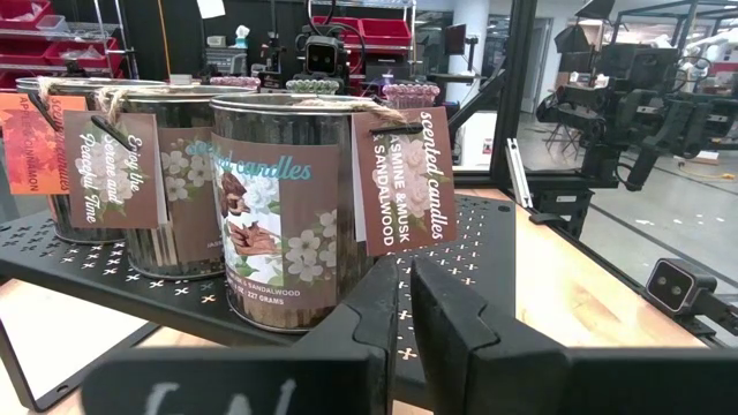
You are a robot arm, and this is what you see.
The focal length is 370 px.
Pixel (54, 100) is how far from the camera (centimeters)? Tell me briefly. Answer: 18.4 cm or so.
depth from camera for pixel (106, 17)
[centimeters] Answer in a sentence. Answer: It's about 377.1 cm away.
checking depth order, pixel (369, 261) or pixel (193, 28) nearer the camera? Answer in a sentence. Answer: That would be pixel (369, 261).
